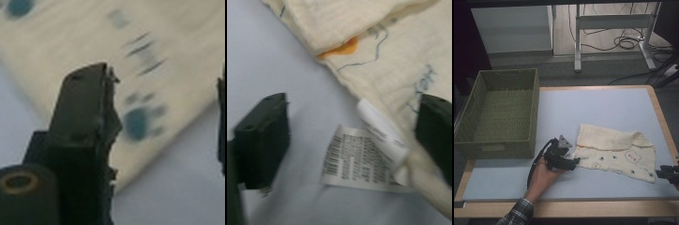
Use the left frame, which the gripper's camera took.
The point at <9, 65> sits 0.193m from the camera.
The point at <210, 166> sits 0.172m from the camera.
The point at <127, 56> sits 0.186m from the camera.
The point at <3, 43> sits 0.196m from the camera.
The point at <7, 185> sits 0.070m from the camera.
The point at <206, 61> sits 0.181m from the camera.
